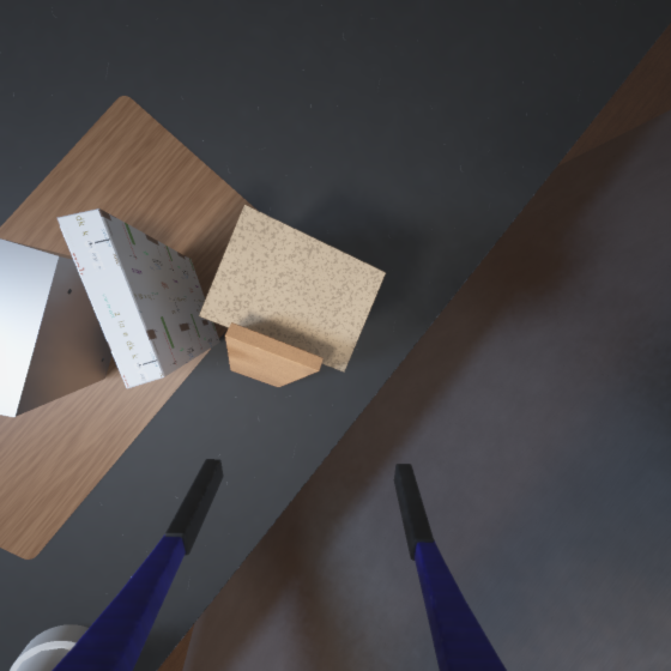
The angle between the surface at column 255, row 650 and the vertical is 0 deg.
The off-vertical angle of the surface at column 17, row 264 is 90 deg.
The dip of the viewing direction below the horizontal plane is 77 deg.
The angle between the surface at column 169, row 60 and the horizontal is 0 deg.
